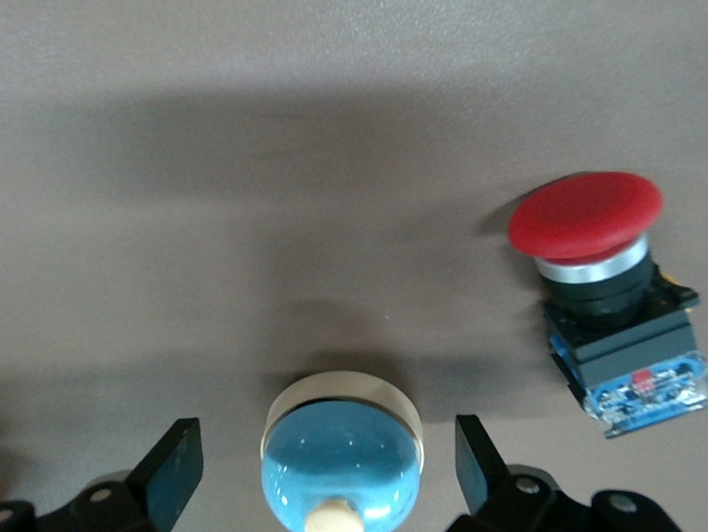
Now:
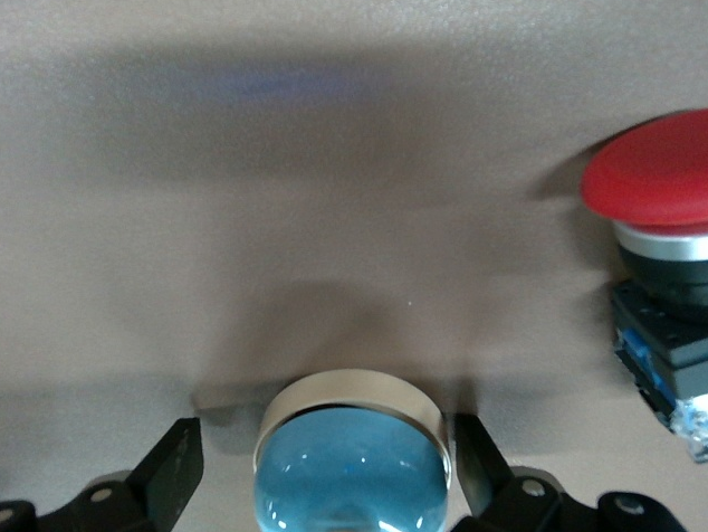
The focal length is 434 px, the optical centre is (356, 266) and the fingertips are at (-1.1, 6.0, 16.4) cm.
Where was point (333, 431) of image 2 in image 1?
[326, 420]
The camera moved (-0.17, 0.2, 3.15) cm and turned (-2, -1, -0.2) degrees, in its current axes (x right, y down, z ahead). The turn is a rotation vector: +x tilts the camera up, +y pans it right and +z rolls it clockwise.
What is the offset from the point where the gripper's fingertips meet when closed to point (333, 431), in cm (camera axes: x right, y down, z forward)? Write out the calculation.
Match in image 1: (326, 420)
Lens distortion: small
With the camera's turn undone = (326, 420) rotated by (2, 1, 0.2) degrees = (333, 403)
Disparity in y = 403 − 431 = -28 px
Pixels from centre = 403 − 266 = 137 px
Depth = (focal length × move down − pixels from centre × move ahead) / disparity = (434 × 0.2 − 137 × 3.15) / (-28) = (86.8 − 431.55) / (-28) = -344.75 / (-28) = 12.3 cm
Right of the camera = (x − centre x) × depth / focal length = (333 − 356) × 12.3 / 434 = -0.7 cm
Down from the camera = (y − centre y) × depth / focal length = (431 − 266) × 12.3 / 434 = 4.7 cm
Offset = (right, down, depth) − fingertips = (-0.7, 4.7, 12.3) − (-1.1, 6.0, 16.4) = (0.4, -1.3, -4.1) cm
Between the fingers? maybe
